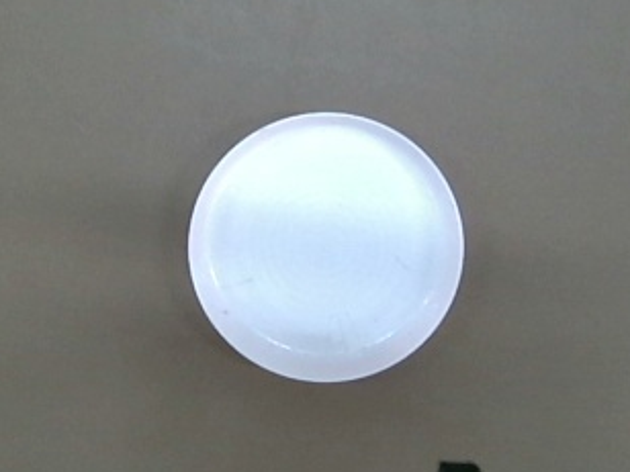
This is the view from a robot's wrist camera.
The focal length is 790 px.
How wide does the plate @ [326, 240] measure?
roughly 18.4 cm
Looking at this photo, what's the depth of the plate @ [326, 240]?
roughly 54.5 cm
